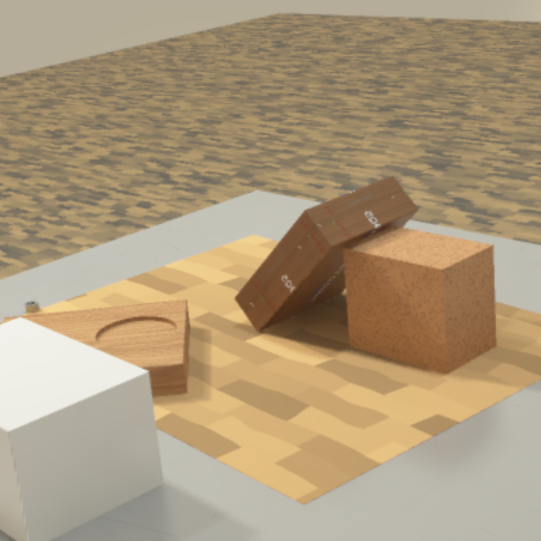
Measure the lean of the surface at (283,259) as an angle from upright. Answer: 0 degrees
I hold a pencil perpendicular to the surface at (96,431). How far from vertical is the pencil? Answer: 90 degrees
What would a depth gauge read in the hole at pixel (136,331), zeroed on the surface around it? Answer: 0.3 cm
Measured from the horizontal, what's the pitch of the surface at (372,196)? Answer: 45 degrees
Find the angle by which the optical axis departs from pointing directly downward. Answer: 70 degrees
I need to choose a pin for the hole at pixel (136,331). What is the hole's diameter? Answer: 4.9 cm
